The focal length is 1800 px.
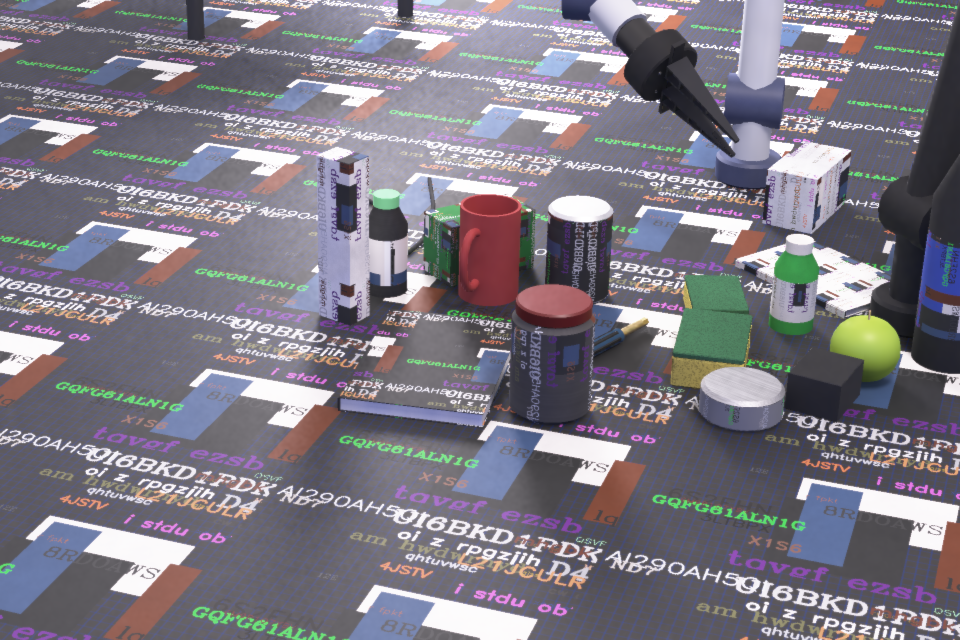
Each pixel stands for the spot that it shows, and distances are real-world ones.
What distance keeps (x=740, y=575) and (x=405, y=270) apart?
65.8 centimetres

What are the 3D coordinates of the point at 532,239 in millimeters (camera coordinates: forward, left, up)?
(2144, -62, 96)

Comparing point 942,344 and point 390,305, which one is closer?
point 942,344

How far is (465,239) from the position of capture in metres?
2.004

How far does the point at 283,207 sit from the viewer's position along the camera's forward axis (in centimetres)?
231.8

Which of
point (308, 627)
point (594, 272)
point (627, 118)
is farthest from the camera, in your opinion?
point (627, 118)

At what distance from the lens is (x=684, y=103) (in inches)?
84.52

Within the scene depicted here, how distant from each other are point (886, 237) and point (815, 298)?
31.4 centimetres

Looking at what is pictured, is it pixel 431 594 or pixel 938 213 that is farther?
pixel 938 213

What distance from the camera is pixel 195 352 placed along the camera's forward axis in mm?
1935

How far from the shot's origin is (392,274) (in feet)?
6.767

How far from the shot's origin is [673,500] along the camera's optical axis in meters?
1.680

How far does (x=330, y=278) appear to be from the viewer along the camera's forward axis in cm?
199.5

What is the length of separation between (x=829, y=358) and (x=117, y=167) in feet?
3.456

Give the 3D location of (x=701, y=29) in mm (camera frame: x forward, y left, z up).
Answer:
(3110, -382, 501)

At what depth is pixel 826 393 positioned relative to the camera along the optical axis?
1.820 m

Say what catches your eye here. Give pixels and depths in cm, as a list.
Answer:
- can [741, 399]: 179.2 cm

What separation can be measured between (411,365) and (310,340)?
0.470ft
